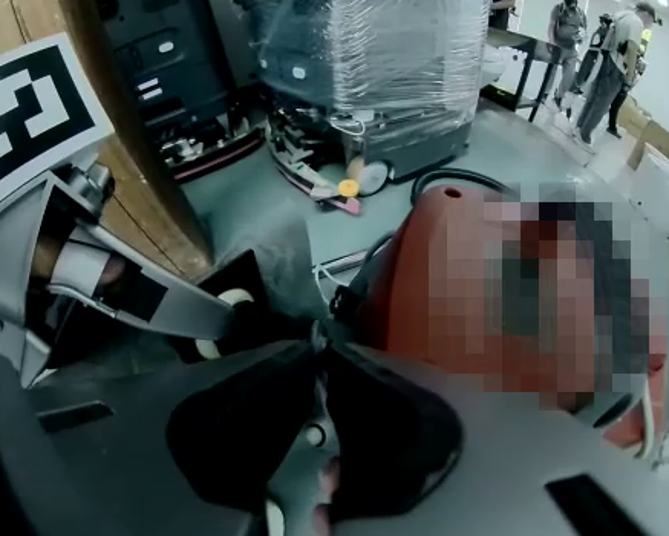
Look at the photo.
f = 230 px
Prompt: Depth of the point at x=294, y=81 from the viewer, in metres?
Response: roughly 0.508 metres

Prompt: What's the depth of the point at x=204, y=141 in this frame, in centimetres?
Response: roughly 80.3 centimetres

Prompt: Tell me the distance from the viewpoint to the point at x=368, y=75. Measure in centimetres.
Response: roughly 42.6 centimetres

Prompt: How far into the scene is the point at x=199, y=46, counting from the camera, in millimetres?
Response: roughly 499 millimetres

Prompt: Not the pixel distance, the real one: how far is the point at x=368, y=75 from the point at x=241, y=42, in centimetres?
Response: roughly 121.8 centimetres

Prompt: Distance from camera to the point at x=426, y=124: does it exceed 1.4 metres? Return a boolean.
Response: false

